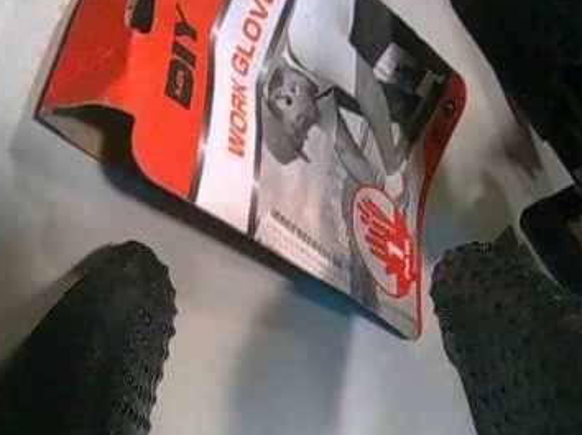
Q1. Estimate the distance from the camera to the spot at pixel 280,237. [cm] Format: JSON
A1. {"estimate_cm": 10.9}

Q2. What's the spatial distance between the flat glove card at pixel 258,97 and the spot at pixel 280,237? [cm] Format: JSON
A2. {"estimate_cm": 2.5}

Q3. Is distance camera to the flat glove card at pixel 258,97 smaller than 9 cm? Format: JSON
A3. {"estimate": false}

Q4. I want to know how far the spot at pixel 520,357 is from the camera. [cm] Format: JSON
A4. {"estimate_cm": 7.5}

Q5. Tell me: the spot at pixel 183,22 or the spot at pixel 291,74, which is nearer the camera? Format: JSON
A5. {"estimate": "spot at pixel 183,22"}

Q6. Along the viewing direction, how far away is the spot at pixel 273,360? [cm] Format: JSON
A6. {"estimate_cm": 11.5}

